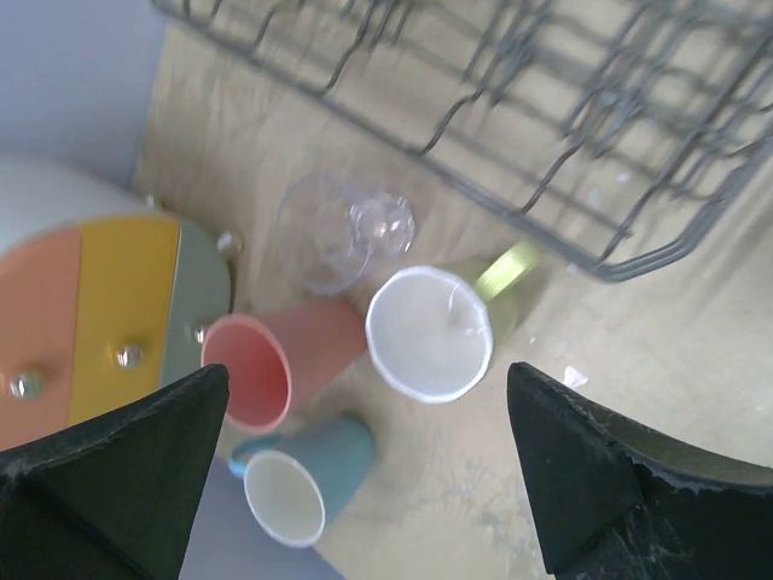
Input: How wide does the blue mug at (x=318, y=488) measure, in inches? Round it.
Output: 4 inches
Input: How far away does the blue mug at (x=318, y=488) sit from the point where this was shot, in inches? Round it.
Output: 14 inches
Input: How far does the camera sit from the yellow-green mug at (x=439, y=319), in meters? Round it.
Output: 0.37 meters
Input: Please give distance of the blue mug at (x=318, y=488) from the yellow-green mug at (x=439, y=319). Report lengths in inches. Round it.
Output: 6 inches
